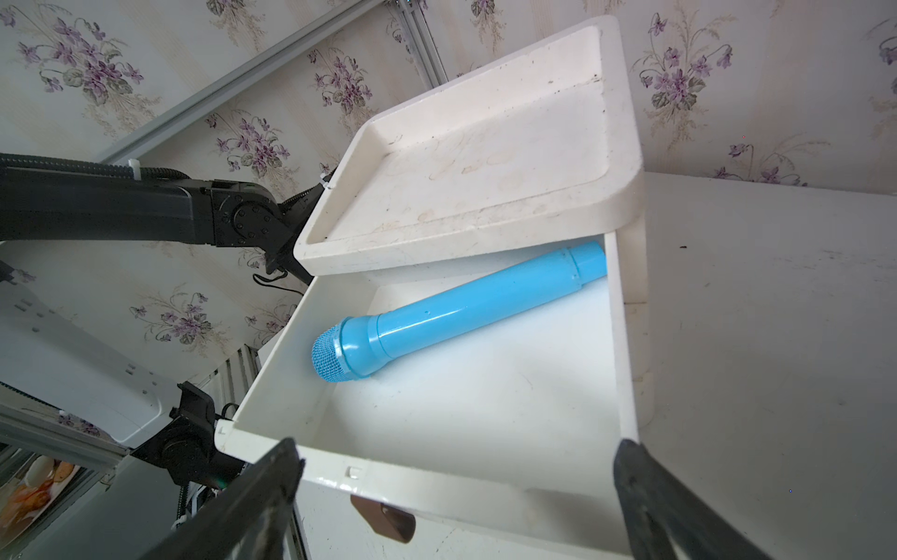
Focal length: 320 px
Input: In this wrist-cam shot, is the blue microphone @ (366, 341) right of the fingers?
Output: no
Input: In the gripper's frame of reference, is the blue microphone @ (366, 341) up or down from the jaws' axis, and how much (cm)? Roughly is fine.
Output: 6 down
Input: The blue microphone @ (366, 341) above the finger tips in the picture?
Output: yes
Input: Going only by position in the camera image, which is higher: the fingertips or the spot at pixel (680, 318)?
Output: the spot at pixel (680, 318)
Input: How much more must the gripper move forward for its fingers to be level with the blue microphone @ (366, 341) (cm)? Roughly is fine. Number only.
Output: 13
